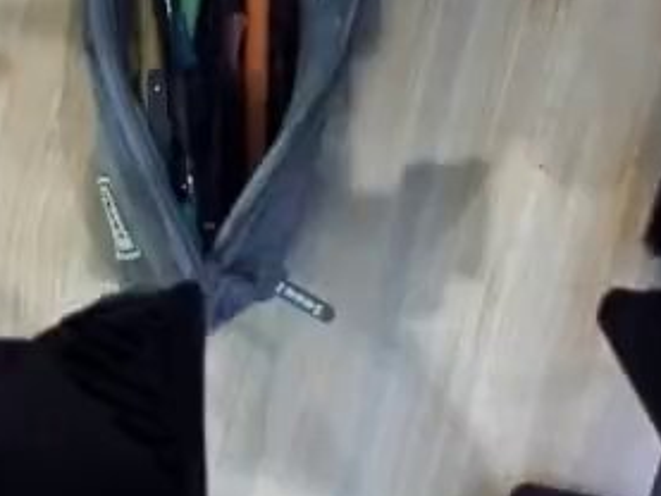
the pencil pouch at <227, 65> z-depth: 14.5 inches
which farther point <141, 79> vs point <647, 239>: point <647, 239>
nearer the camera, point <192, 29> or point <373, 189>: point <192, 29>
